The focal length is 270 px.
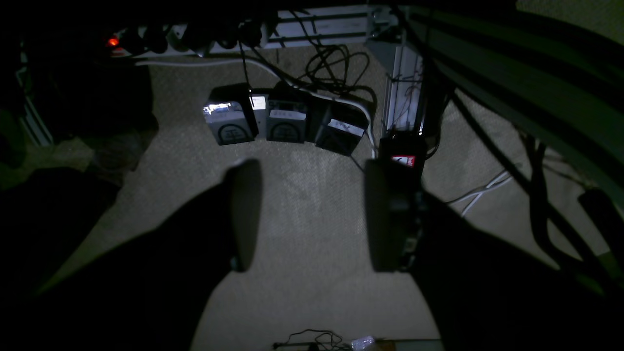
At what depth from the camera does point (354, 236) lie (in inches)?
33.27

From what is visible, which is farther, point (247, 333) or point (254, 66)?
point (247, 333)

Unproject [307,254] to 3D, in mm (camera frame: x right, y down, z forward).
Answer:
(-31, 256, 889)

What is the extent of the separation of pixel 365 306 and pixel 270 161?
73.6 cm

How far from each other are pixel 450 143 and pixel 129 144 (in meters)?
0.794

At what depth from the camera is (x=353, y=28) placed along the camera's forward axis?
46.8cm

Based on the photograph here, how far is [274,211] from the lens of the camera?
2.582 ft

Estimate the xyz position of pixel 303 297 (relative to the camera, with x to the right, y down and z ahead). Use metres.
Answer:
(-0.051, 0.457, 1.019)

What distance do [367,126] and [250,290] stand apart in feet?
2.499

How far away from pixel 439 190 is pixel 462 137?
6.58 inches

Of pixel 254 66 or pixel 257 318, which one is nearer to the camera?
pixel 254 66

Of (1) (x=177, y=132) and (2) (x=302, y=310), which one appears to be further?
(2) (x=302, y=310)

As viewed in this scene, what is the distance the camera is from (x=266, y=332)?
1169mm

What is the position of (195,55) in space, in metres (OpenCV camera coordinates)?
(-0.250, -0.253, 0.542)

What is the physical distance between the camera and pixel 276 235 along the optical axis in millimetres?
839

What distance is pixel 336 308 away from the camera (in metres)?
1.063

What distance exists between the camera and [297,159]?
0.691 metres

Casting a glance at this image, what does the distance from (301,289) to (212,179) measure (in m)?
0.545

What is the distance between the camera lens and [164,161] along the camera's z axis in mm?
684

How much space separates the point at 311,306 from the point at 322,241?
1.205ft

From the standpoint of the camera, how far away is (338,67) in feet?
1.878
